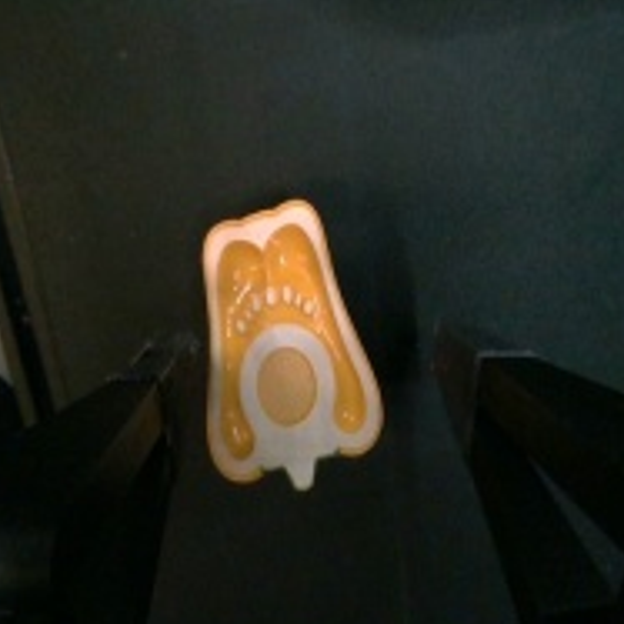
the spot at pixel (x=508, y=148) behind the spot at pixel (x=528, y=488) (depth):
0.03m
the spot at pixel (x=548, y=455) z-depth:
0.10m
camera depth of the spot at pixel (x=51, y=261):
0.15m
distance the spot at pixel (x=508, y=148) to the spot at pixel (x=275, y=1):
0.07m
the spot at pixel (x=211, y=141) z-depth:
0.15m
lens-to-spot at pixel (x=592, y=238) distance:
0.16m
